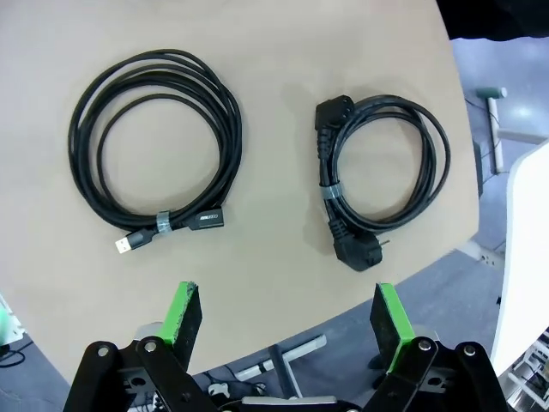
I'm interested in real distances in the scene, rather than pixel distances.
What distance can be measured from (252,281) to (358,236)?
0.116 meters

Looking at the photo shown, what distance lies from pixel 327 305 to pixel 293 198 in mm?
134

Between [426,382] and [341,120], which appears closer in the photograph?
[426,382]

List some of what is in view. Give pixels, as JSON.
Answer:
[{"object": "silver-tipped cable", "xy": [154, 154]}, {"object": "plug cable", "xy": [381, 180]}]

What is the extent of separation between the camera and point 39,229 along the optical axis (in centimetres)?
24.1

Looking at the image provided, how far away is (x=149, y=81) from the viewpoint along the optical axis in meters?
0.230

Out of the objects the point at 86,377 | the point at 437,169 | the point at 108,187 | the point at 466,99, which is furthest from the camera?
the point at 466,99

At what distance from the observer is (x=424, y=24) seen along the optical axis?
0.279 metres

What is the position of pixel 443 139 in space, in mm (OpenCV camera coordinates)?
(173, -77, 285)

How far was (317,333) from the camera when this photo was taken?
4.882ft

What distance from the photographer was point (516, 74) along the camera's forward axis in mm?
1376

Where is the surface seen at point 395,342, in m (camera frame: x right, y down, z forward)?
(0.042, 0.045, 0.098)

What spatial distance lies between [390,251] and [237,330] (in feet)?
0.645

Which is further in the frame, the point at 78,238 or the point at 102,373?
the point at 78,238

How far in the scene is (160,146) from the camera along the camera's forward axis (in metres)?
0.254

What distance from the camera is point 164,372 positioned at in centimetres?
8.0

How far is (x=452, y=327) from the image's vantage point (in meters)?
1.739

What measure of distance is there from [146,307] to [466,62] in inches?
68.33
